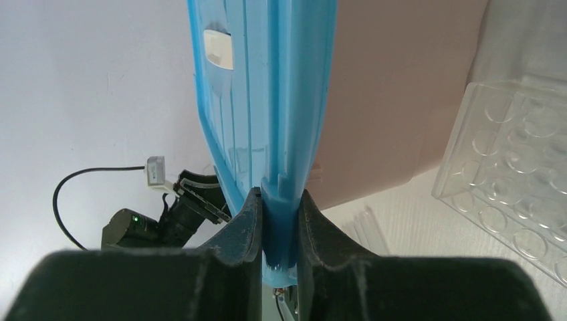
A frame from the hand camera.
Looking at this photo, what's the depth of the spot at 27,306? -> 1.2 inches
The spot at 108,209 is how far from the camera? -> 32.5 inches
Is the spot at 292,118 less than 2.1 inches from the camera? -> no
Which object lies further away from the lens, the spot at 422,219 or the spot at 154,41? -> the spot at 154,41
